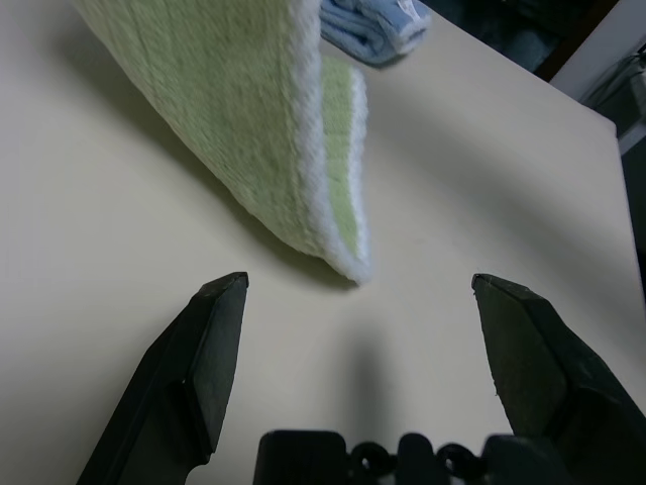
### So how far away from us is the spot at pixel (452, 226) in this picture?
About 260mm

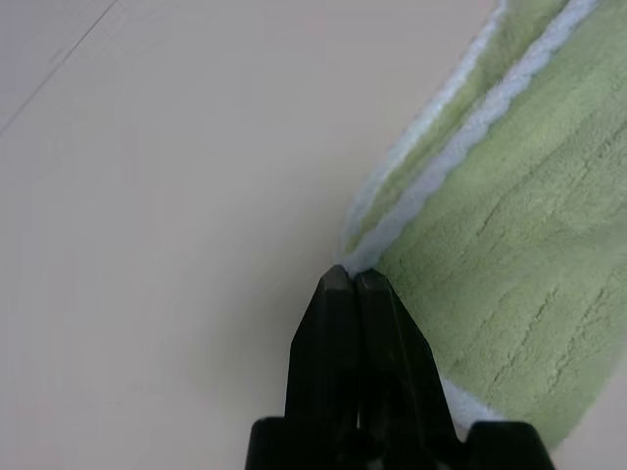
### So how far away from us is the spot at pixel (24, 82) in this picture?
About 315mm

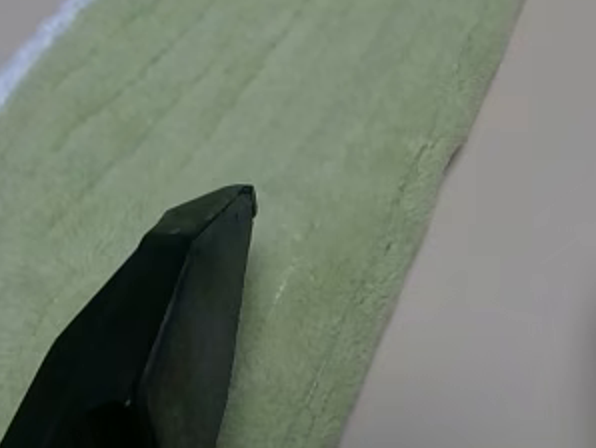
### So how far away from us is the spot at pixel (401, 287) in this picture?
About 176mm

